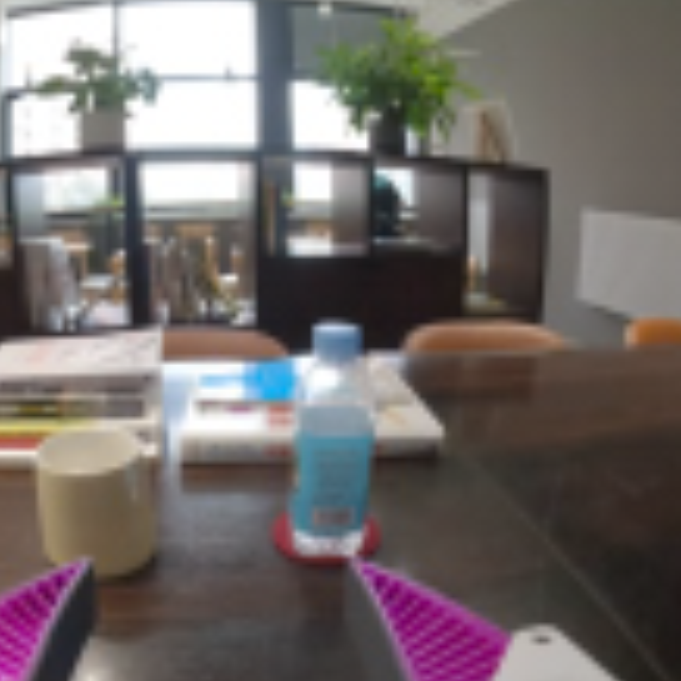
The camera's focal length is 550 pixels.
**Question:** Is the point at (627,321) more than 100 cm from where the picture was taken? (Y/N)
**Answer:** Y.

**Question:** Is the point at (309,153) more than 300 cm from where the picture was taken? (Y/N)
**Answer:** N.

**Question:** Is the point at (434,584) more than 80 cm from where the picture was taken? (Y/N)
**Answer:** N.

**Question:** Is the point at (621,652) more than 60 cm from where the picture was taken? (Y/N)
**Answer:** N.

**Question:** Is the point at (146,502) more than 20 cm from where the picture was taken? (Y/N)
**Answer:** Y.

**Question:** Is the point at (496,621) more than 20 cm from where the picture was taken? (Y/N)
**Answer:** Y.

